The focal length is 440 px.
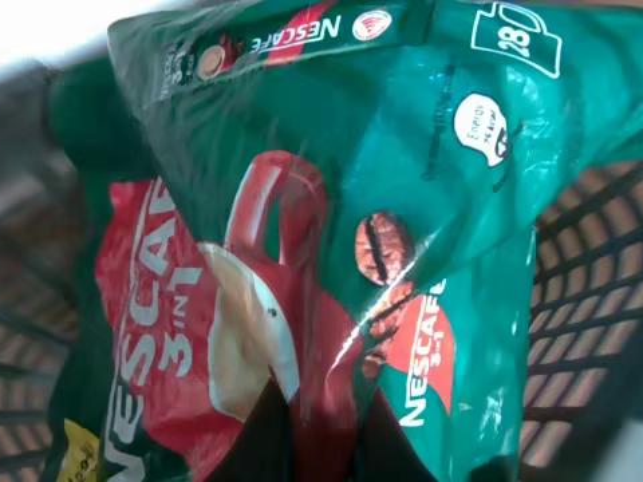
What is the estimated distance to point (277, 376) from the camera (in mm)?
82

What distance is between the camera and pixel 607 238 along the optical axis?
0.897 feet

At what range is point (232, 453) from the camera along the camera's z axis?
6.1cm

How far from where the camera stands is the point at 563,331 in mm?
257

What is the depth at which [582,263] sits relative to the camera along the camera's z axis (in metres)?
0.29

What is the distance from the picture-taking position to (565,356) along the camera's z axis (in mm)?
237

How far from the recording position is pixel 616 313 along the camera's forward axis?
23.2 centimetres

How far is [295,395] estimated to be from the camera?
0.08 m
